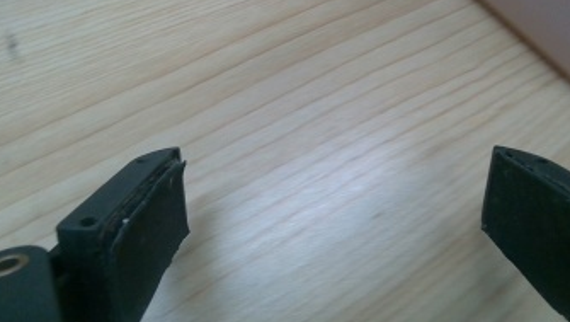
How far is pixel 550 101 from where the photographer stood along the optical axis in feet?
0.451

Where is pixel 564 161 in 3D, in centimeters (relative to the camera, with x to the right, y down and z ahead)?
(9.9, 0.0, 12.7)

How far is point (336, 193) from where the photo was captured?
0.123 m

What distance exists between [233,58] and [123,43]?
1.75 inches

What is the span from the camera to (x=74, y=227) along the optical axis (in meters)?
0.062

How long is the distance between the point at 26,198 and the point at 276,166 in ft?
0.266

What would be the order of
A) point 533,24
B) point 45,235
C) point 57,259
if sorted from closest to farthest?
point 57,259, point 45,235, point 533,24

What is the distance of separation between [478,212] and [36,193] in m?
0.144

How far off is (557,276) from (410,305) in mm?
45

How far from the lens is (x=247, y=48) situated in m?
0.145

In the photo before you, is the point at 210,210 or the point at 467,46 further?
the point at 467,46

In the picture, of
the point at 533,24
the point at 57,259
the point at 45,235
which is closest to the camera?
the point at 57,259

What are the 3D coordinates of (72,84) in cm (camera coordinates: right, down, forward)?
(-7.9, -2.9, 13.8)

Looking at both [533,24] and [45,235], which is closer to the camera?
[45,235]

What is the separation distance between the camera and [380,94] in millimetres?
138

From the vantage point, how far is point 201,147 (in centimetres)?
12.9

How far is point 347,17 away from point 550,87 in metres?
0.085

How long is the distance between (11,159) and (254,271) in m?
0.091

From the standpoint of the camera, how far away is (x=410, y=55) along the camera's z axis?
14.5 centimetres

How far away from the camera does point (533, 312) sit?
0.355 ft

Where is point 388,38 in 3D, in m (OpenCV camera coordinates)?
(0.043, -0.050, 0.148)

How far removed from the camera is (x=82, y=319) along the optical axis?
6.7 centimetres

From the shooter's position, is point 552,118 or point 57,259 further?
point 552,118
